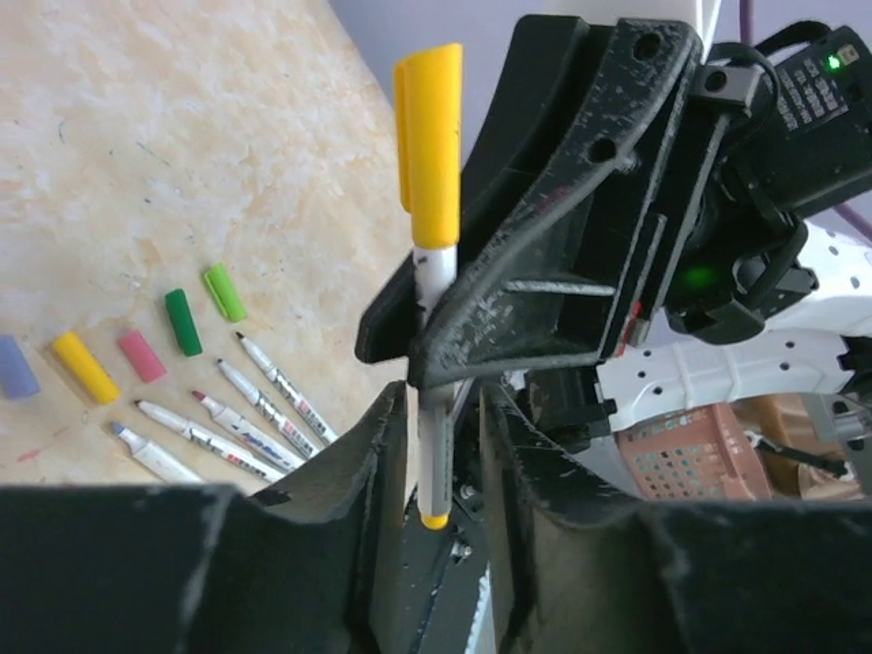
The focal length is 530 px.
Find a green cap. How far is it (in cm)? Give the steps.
Position in the image: (220, 282)
Endpoints: (211, 267), (238, 320)
Span in the image = sqrt((238 - 211)**2 + (320 - 267)**2) = 59 px
True span ~ 4.1 cm
Depth = focal length * true span / span in the image = 530 * 4.1 / 59 = 36.8 cm
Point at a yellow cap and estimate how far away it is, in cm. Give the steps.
Position in the image: (428, 78)
Endpoints: (428, 51), (428, 248)
Span in the image = 248 - 51 = 197 px
True span ~ 4.0 cm
Depth = focal length * true span / span in the image = 530 * 4.0 / 197 = 10.8 cm
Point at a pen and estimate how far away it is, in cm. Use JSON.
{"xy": [192, 429], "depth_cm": 31.3}
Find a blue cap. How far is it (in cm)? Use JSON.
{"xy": [19, 382], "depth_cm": 25.1}
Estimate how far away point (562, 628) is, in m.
0.06
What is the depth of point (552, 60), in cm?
15.9
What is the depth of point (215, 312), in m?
0.36
